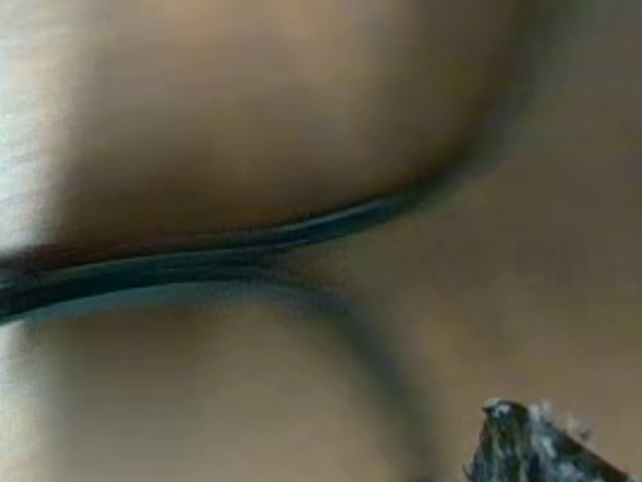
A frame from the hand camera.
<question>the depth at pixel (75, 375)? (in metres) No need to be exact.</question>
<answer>0.12</answer>
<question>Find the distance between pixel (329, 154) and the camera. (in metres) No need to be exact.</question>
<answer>0.13</answer>
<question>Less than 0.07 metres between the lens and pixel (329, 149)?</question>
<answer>No</answer>
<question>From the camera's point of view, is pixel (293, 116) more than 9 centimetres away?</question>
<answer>Yes</answer>
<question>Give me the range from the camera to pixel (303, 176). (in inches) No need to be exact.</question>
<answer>5</answer>
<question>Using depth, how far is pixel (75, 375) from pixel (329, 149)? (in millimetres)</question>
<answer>55</answer>
